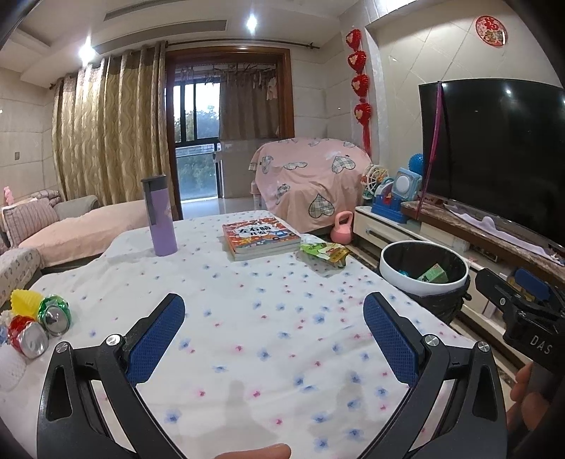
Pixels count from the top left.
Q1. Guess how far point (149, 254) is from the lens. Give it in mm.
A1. The camera is 498 mm from point (149, 254).

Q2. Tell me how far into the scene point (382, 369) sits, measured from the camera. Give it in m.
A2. It's roughly 0.190 m from the lens.

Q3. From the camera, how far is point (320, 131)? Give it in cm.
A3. It's 241.5 cm away.

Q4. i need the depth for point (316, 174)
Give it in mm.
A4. Around 1696 mm.

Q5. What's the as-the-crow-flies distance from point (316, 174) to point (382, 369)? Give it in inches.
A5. Just about 64.7 in.

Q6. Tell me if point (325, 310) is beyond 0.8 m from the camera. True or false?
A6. False.

